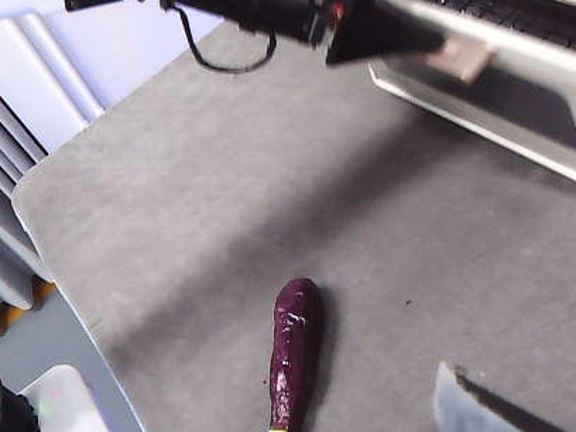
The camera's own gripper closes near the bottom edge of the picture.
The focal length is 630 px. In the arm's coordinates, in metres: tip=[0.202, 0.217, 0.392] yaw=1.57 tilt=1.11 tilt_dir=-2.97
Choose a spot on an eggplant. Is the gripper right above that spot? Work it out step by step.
Eggplant: at (294, 350)
Where the gripper would land: below the image
Gap right in the image ≈ -0.054 m
Gap up in the image ≈ 0.233 m
Image right, in the arm's axes = (cos(yaw), sin(yaw)) = (cos(1.57), sin(1.57)) = (0.001, 1.000)
Image up, in the arm's axes = (-sin(yaw), cos(yaw)) = (-1.000, 0.001)
Move = gap right × image right + gap up × image up = -0.054 × (0.001, 1.000) + 0.233 × (-1.000, 0.001) = (-0.233, -0.054) m
Target = tip + move = (0.202, 0.217) + (-0.233, -0.054) = (-0.031, 0.163) m
Length of the move = √((-0.233)² + (-0.054)²) = 0.239 m
Lined up (within 0.02 m)? 0.239 ≥ 0.02, so no
